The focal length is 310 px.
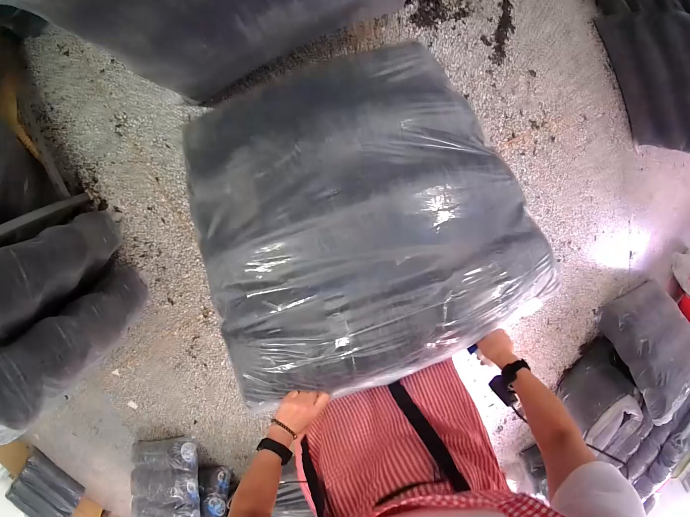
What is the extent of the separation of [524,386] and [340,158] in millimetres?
552

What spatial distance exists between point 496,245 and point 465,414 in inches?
13.73

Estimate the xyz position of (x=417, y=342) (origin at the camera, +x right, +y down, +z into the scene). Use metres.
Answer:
(0.135, 0.152, 0.532)

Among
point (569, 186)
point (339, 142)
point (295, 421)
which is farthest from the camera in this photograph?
point (569, 186)

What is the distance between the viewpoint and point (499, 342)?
0.535m

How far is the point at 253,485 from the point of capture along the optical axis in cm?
35.5

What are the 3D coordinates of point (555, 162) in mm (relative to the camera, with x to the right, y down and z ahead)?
(944, -443, 1071)

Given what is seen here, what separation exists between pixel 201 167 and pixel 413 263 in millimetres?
519

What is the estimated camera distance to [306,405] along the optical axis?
51.8 centimetres

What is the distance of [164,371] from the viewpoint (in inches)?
45.51

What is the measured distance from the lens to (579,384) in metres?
1.595

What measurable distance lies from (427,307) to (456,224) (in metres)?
0.173

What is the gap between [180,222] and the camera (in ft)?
3.146

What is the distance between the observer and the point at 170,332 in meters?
1.098

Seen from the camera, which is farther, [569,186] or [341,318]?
[569,186]

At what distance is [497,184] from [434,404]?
1.599 ft

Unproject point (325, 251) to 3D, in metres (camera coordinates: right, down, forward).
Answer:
(-0.037, -0.013, 0.570)

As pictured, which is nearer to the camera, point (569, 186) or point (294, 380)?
point (294, 380)

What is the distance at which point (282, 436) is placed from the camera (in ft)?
1.570

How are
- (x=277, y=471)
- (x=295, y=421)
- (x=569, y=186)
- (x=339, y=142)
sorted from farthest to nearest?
(x=569, y=186) > (x=339, y=142) > (x=295, y=421) > (x=277, y=471)

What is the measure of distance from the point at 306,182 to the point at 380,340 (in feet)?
1.103

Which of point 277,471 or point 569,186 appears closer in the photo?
point 277,471

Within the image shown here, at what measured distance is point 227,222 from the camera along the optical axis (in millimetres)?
599
